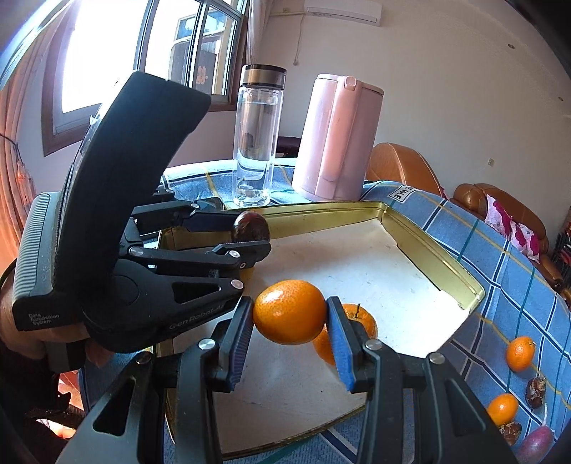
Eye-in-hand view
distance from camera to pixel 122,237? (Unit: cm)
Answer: That's 9.2cm.
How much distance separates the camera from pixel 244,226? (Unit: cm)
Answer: The camera is 17.6cm from pixel 244,226.
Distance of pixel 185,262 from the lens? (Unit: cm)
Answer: About 10.7cm.
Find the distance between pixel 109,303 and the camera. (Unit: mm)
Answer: It's about 62mm away.
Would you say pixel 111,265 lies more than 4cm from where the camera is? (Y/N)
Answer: Y
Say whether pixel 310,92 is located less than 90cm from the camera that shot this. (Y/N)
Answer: N
